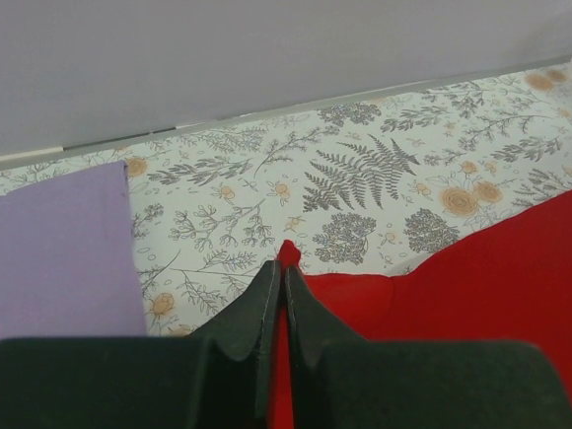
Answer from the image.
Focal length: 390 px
[request] Tell me the distance from the camera to the surface at (283,120).
[reply] about 472 mm
[request] Need to know if the surface at (142,103) is further from the camera than the surface at (129,425).
[reply] yes
[request] How far from the camera would you say the surface at (130,245) is?
[reply] about 324 mm
[request] How far is the surface at (129,425) from the surface at (432,124)?
[reply] about 518 mm
